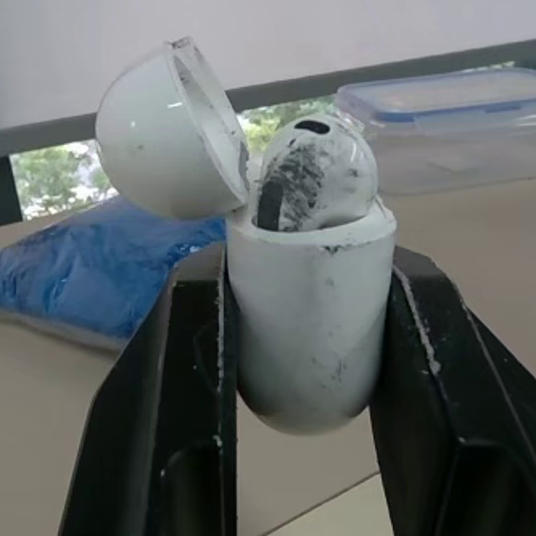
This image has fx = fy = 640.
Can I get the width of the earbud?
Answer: 0.013m
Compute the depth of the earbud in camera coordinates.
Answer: 0.068m
